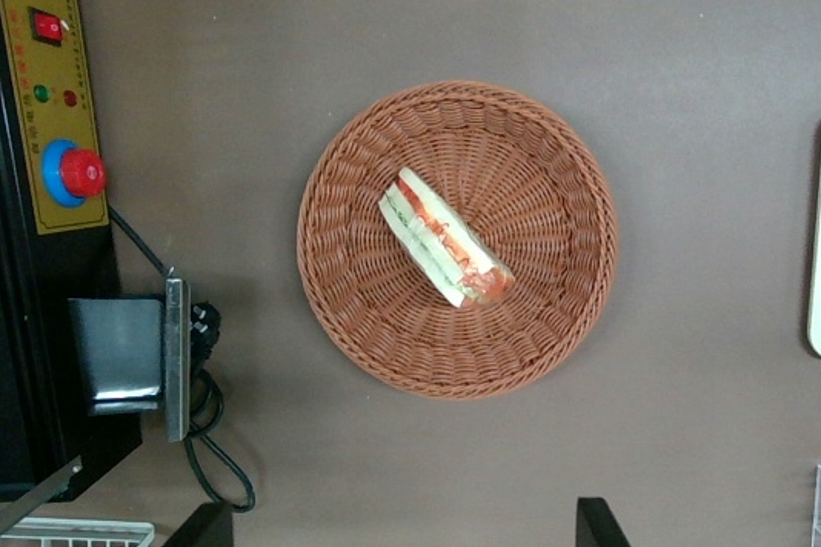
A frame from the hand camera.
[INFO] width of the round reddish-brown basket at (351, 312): 29.8 centimeters
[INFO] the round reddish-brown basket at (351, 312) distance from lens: 58.5 centimeters
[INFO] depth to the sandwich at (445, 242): 54.2 centimeters
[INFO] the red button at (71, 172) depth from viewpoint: 51.1 centimeters
